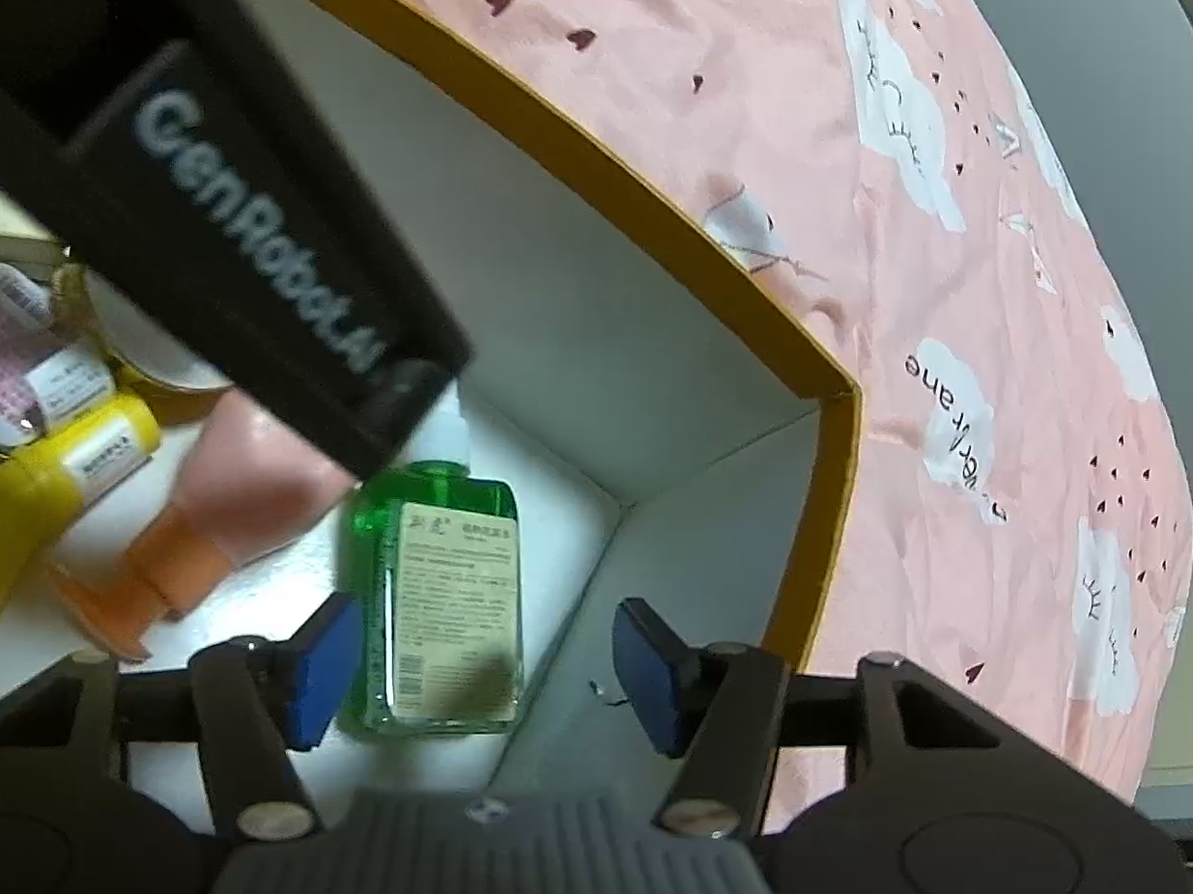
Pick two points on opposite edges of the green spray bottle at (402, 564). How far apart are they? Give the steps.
Real size ≈ 5.4 cm
Edge pixels: (339, 567), (521, 561)
Size in the image = √((521 - 339)² + (567 - 561)²) = 182 px
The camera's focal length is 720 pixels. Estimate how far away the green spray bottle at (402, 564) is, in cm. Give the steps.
Distance = focal length · real size / size in the image = 720 · 5.4 / 182 = 21.4 cm
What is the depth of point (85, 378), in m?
0.172
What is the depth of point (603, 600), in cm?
22.8
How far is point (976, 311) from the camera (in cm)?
47.4
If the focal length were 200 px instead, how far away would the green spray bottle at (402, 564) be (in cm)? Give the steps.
Distance = focal length · real size / size in the image = 200 · 5.4 / 182 = 5.9 cm
